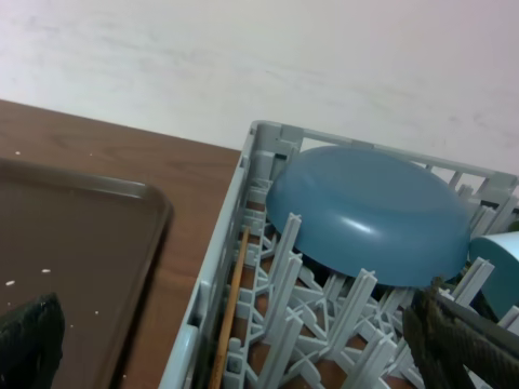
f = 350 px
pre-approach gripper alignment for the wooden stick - 1 centimetre to the left and 14 centimetres down
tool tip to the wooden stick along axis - 10 centimetres
